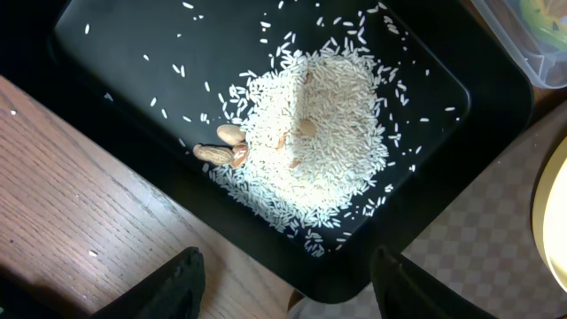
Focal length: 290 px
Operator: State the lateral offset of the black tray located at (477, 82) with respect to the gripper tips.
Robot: 5.0 inches right
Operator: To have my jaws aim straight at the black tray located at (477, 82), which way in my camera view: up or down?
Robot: Up
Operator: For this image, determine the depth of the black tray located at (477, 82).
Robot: 7.5 inches
